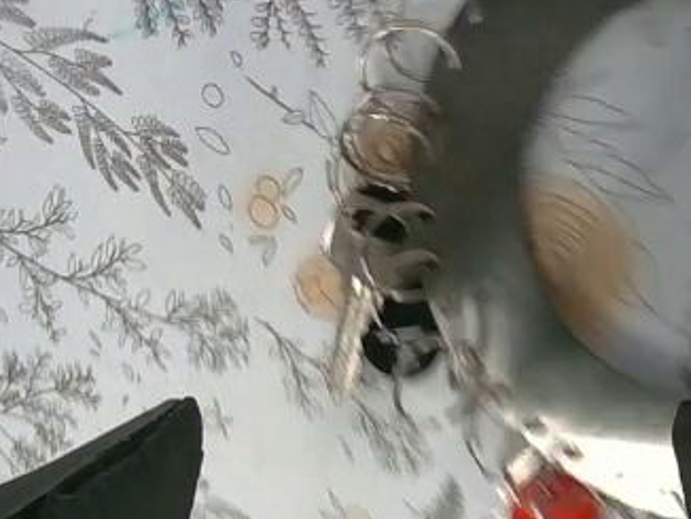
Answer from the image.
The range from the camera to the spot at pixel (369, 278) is 209 mm.
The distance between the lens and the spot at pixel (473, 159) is 192 mm.
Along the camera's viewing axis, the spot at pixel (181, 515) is 139 mm out.
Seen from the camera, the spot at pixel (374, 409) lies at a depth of 216 mm.
